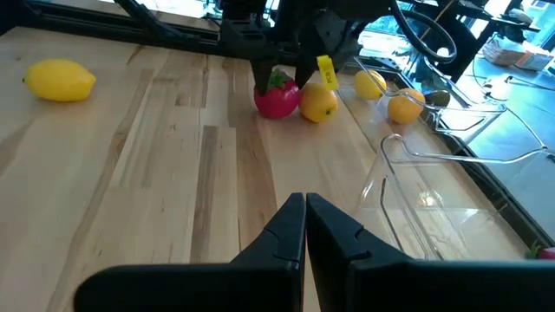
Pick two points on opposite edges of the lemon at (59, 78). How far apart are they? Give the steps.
Actual size ≈ 5.2 cm
Opposite edges: (56, 101), (62, 59)
Apparent size = √((62 − 56)² + (101 − 59)²) = 42 px
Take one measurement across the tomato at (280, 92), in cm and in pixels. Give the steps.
Actual size ≈ 6.7 cm
Opposite edges: (259, 112), (293, 82)
Apparent size = √((293 − 259)² + (112 − 82)²) = 45 px
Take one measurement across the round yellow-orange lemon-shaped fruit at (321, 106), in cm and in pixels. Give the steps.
Actual size ≈ 5.6 cm
Opposite edges: (302, 93), (333, 114)
Apparent size = √((333 − 302)² + (114 − 93)²) = 37 px
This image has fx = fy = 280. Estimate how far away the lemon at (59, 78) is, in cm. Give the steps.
Depth = focal length × actual size / apparent size = 280 × 5.2 / 42 = 34.7 cm
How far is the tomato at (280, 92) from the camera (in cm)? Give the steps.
Depth = focal length × actual size / apparent size = 280 × 6.7 / 45 = 41.7 cm
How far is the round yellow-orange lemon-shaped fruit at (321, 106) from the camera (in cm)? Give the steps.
Depth = focal length × actual size / apparent size = 280 × 5.6 / 37 = 42.4 cm
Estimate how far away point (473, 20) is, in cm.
257.5
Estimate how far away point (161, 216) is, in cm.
27.6
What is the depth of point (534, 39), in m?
4.323
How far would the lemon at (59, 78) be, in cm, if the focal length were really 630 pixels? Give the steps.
Depth = focal length × actual size / apparent size = 630 × 5.2 / 42 = 78.0 cm
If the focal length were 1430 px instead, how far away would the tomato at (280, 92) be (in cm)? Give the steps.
Depth = focal length × actual size / apparent size = 1430 × 6.7 / 45 = 212.9 cm
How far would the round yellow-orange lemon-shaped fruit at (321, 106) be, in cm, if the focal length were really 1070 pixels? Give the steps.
Depth = focal length × actual size / apparent size = 1070 × 5.6 / 37 = 161.9 cm
